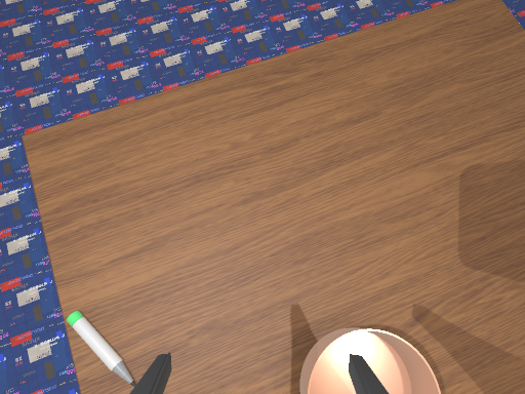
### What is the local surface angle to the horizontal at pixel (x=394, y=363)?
0 deg

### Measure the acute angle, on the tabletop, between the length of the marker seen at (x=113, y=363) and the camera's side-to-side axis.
43 deg

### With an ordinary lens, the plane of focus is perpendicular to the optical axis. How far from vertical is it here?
72 deg

